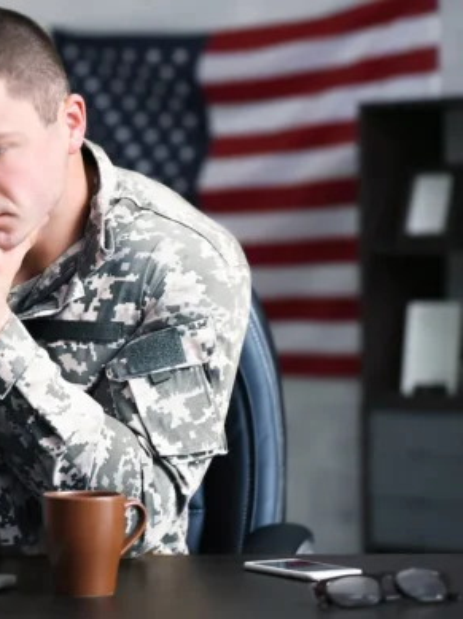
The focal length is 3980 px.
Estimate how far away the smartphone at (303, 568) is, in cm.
380.2
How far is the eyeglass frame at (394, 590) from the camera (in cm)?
365.7
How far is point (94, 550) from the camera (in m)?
3.710
